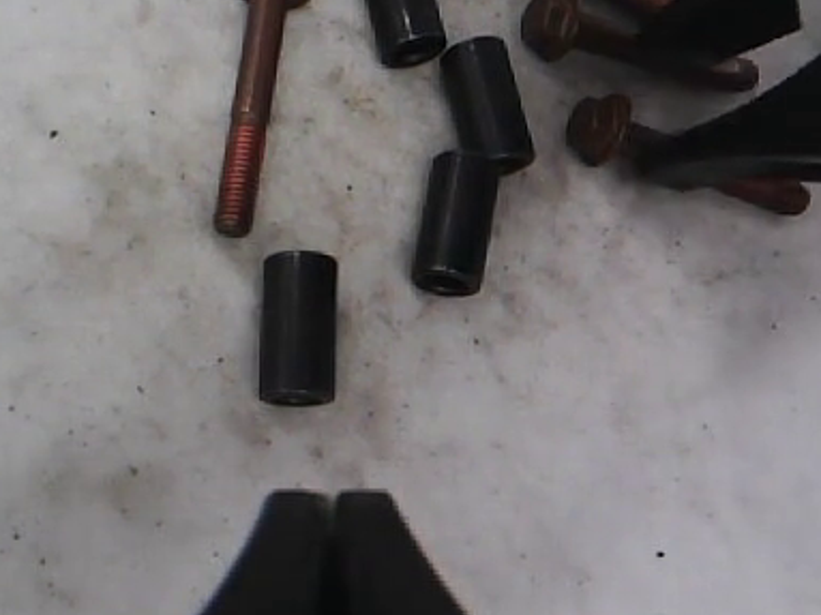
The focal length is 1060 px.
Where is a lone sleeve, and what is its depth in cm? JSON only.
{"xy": [303, 328], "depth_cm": 23.7}
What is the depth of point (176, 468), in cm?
23.6
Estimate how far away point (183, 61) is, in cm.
26.5
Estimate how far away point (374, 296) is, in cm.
26.2
